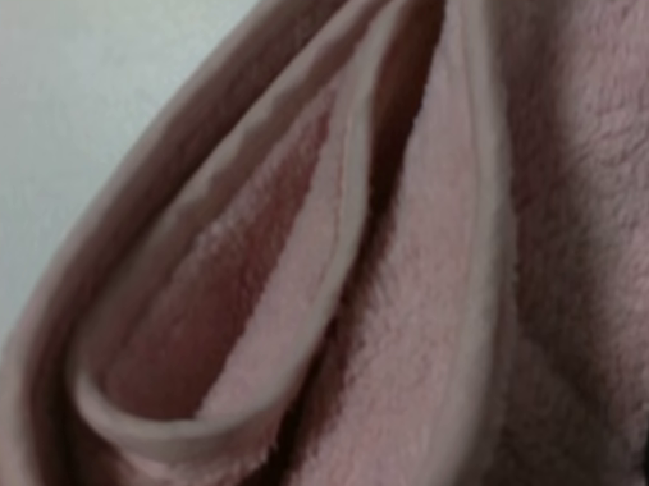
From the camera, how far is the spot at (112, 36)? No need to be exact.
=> 19 cm
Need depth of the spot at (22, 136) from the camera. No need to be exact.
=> 20 cm
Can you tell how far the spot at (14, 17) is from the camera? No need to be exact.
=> 20 cm
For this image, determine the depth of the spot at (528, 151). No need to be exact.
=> 12 cm
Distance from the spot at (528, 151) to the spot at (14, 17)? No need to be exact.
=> 14 cm
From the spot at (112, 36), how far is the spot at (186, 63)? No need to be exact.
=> 2 cm
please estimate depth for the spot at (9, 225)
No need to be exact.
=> 20 cm
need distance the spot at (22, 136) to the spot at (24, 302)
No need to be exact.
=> 4 cm
